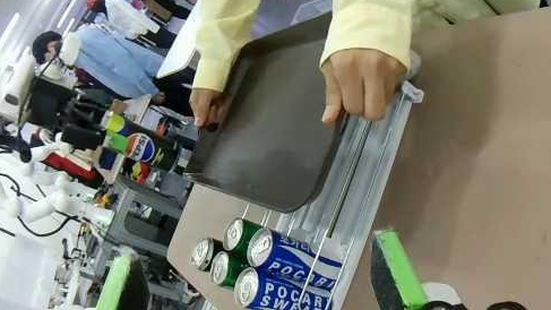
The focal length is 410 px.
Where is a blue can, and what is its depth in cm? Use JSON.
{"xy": [287, 257], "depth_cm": 50.5}
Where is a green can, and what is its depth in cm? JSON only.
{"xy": [226, 266], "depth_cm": 55.5}
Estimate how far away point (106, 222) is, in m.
2.36
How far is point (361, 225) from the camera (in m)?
0.58
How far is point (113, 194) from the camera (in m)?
2.60
